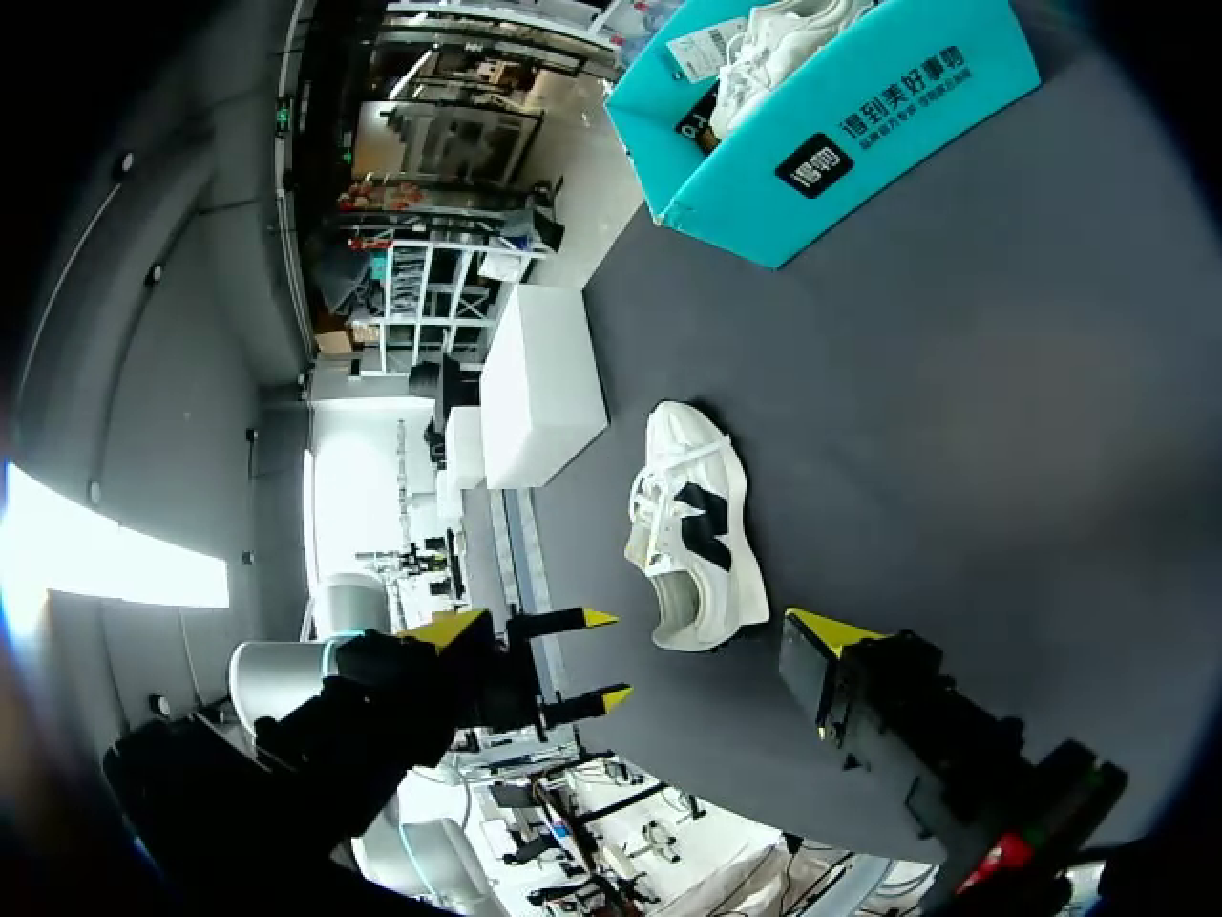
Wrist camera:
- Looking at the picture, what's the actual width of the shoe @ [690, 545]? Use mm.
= 122
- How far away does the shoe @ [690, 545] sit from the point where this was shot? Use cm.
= 39.6
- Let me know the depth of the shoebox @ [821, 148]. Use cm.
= 21.0
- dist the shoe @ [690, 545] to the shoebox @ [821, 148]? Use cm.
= 38.4
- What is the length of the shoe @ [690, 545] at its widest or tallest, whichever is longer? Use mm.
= 276
